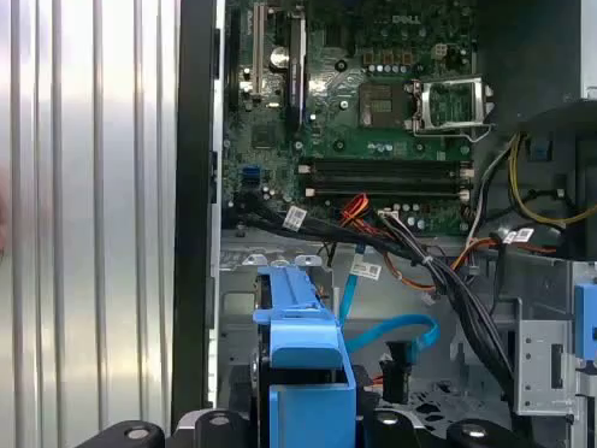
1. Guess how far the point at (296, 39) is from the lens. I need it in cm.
Approx. 37.3cm
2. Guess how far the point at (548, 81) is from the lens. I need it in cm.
Approx. 35.5cm
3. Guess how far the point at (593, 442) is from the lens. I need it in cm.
Approx. 32.4cm
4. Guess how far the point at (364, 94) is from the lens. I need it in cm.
Approx. 44.8cm
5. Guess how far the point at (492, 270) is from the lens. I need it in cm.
Approx. 42.0cm
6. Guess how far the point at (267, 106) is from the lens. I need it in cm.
Approx. 44.0cm
